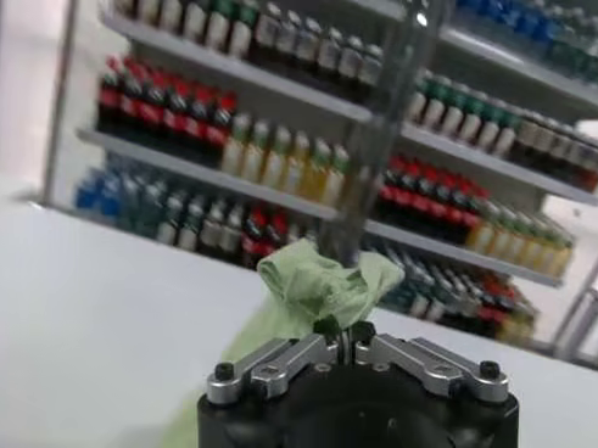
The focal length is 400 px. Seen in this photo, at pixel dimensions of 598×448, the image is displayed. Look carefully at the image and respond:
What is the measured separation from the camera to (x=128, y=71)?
132.1 cm

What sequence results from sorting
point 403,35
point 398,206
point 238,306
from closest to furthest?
point 238,306, point 403,35, point 398,206

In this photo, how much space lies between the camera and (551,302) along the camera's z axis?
5.305ft

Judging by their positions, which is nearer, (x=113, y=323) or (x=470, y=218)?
(x=113, y=323)

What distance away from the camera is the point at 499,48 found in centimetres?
135.1

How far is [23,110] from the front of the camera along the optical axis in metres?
1.966

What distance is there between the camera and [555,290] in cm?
163.2

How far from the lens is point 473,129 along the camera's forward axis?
1.399 meters

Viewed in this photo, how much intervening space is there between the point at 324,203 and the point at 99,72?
854mm

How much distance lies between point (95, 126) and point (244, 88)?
1.819 feet

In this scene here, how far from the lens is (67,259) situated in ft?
1.649

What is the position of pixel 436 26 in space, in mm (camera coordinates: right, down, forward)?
(422, -605, 1200)

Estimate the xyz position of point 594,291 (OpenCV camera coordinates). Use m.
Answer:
(1.049, 0.239, 1.342)

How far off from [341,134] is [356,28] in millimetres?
404

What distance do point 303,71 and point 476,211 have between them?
2.673 feet

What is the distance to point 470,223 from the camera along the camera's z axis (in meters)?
1.478

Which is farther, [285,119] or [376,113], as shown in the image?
[285,119]
